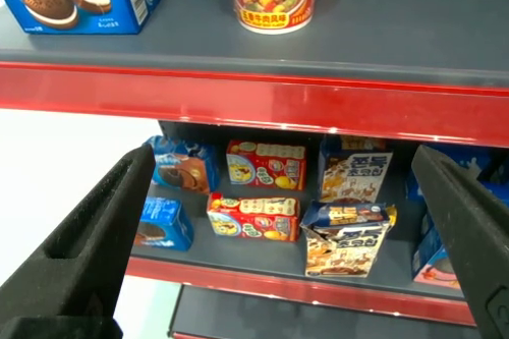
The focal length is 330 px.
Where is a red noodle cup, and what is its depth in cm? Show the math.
Pixel: (274, 9)
Endpoints: (235, 11), (313, 11)
Size in the image = 313 - 235 = 78 px
Actual size: about 6.1 cm
Depth = focal length * actual size / size in the image = 330 * 6.1 / 78 = 25.8 cm
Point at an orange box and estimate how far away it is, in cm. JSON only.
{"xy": [244, 217], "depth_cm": 53.2}
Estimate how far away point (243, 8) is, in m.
0.256
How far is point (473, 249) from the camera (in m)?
0.091
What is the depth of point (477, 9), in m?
0.271
